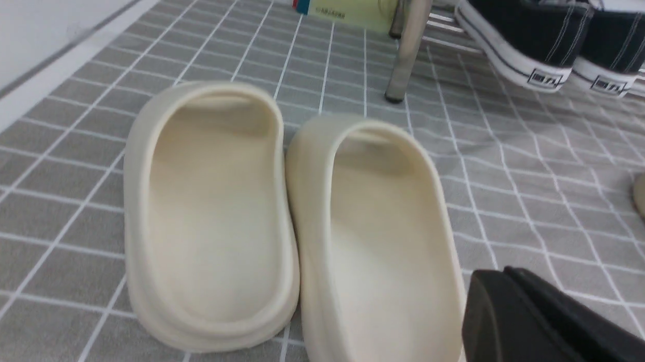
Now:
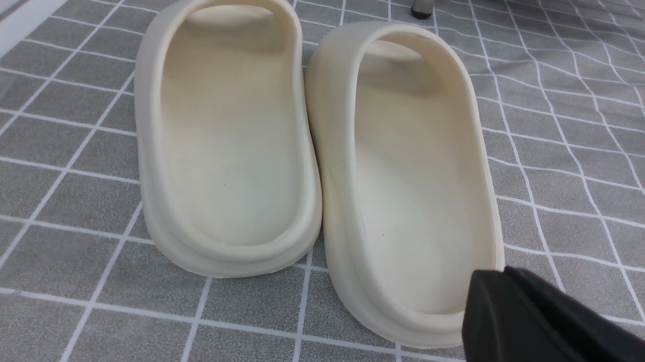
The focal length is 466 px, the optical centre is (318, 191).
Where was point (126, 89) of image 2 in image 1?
[116, 167]
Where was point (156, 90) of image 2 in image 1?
[147, 171]
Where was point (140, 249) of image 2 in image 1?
[122, 322]
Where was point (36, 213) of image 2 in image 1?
[22, 286]
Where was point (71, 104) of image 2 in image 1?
[63, 180]
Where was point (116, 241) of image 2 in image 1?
[100, 314]
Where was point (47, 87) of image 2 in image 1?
[40, 164]
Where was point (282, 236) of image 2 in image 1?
[260, 311]
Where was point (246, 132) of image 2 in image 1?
[230, 210]
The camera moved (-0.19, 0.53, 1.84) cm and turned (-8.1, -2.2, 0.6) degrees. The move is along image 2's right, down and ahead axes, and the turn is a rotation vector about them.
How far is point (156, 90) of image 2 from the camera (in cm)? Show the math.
In image 1: (147, 171)
Lens distortion: small
Without the rotation = (147, 171) rotated by (8.1, 2.2, -0.6) degrees = (164, 107)
Shift in y = 107 − 90 = 17 px
Pixels from centre = 107 − 191 = -84 px
Depth = (focal length × move down − pixels from centre × move ahead) / shift = (466 × 0.53 − (-84) × 1.84) / 17 = (246.98 − (-154.56)) / 17 = 401.54 / 17 = 23.6 cm
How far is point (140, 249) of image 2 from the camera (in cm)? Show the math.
In image 1: (122, 322)
Lens distortion: small
Without the rotation = (122, 322) rotated by (8.1, 2.2, -0.6) degrees = (149, 254)
Shift in x = 149 − 140 = 9 px, too small to triangulate
Depth ≈ 23.6 cm
